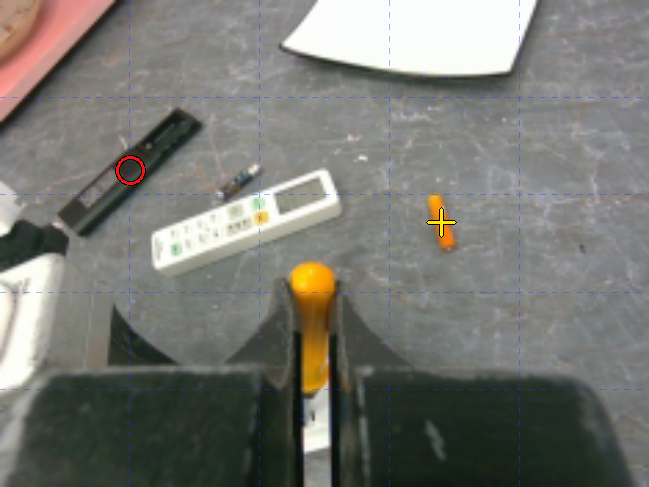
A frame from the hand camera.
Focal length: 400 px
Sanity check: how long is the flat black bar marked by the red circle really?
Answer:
about 5.8 inches
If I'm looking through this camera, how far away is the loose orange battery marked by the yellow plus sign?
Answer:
about 10.9 inches
